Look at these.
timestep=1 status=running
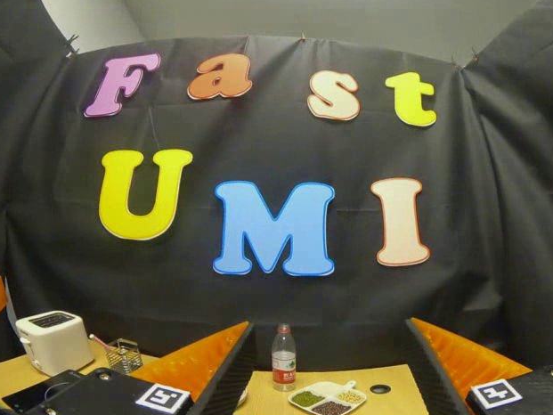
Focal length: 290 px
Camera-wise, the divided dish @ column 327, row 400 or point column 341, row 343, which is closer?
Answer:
the divided dish @ column 327, row 400
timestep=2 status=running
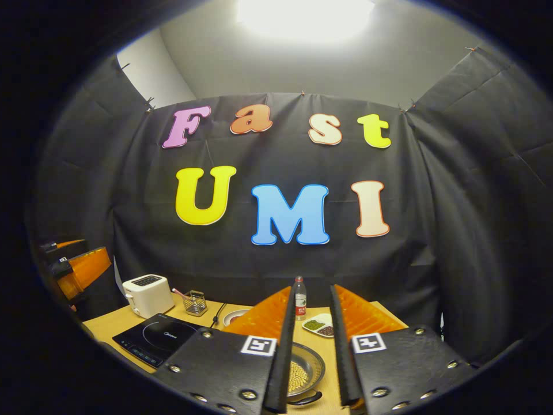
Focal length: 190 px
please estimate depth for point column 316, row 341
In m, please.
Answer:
about 0.451 m
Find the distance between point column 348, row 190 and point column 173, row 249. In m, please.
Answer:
about 0.925 m
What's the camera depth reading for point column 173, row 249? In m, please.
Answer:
about 0.815 m
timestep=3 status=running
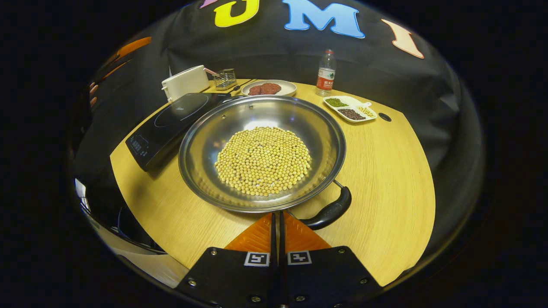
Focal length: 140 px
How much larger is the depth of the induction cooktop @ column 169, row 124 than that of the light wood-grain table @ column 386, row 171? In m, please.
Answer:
about 0.060 m
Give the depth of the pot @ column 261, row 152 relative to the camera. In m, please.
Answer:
about 0.251 m
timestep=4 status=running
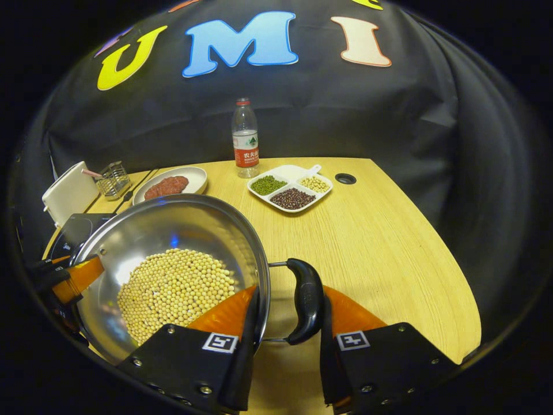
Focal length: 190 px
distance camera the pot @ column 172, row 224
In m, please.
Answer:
about 0.236 m
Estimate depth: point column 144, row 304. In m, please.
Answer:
about 0.156 m
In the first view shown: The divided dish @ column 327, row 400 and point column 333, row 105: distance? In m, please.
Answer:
about 1.006 m
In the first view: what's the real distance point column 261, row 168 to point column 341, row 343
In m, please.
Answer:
about 0.641 m
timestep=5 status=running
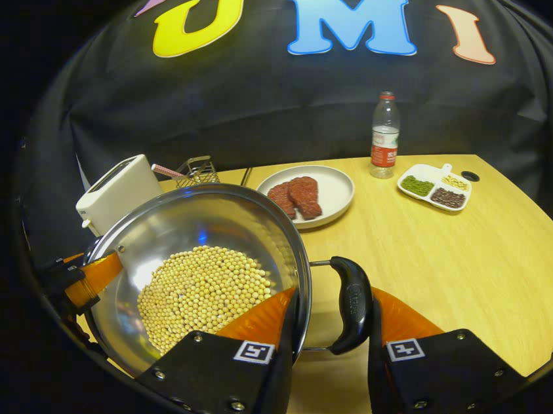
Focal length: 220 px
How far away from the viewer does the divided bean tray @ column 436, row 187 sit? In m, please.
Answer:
about 0.353 m
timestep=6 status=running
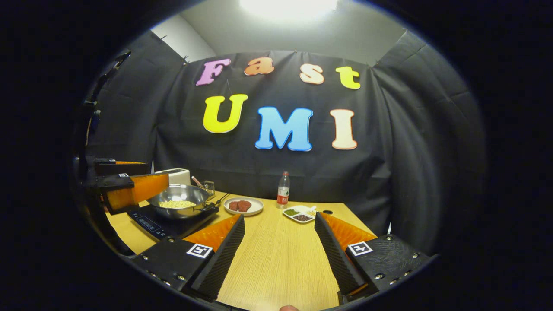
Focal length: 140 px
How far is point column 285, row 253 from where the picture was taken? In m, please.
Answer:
about 0.330 m
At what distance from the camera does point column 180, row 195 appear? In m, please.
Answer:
about 0.489 m
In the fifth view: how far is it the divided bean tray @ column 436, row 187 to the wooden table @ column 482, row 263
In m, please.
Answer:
about 0.225 m
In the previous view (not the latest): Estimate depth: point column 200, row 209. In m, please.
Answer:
about 0.263 m
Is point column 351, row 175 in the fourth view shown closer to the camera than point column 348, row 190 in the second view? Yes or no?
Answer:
yes
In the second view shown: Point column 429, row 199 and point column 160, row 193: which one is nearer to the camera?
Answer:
point column 429, row 199
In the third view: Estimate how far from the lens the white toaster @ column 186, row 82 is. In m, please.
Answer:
about 0.451 m
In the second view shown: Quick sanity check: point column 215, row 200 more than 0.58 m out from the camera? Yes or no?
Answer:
yes
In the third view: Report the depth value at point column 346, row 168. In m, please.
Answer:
about 0.238 m
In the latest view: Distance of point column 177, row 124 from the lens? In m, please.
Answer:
about 0.843 m
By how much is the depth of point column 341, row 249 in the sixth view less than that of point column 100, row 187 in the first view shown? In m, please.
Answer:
0.750 m
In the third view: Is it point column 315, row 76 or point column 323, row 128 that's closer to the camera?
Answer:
point column 323, row 128
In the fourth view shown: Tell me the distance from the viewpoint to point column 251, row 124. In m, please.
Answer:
about 0.386 m
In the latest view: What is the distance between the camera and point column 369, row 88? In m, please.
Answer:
about 0.757 m
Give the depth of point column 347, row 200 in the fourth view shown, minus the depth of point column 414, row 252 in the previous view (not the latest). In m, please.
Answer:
0.103 m
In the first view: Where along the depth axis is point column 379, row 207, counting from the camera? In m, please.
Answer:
about 0.812 m
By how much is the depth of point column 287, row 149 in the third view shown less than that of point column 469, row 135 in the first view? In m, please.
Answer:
0.555 m
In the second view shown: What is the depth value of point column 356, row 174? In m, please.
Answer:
about 0.829 m
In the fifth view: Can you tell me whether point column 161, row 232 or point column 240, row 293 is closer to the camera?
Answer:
point column 240, row 293
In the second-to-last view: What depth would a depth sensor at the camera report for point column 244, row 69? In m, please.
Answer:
about 0.430 m
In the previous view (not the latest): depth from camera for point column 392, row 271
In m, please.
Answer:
about 0.253 m
